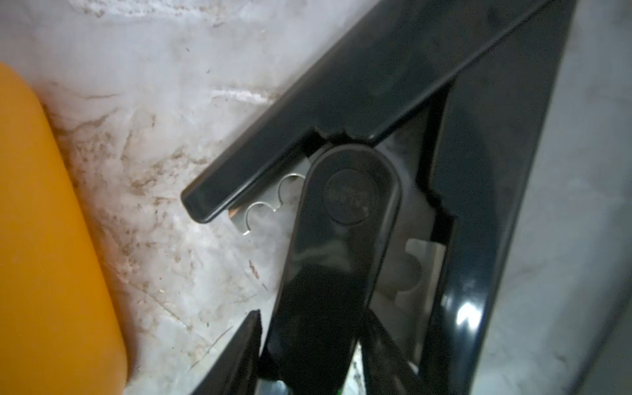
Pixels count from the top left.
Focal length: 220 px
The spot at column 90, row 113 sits 13.4 cm from the camera.
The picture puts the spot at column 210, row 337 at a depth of 12.1 cm.
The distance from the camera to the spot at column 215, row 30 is 10.8 cm.
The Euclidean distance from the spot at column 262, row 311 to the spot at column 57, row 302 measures 9.8 cm.
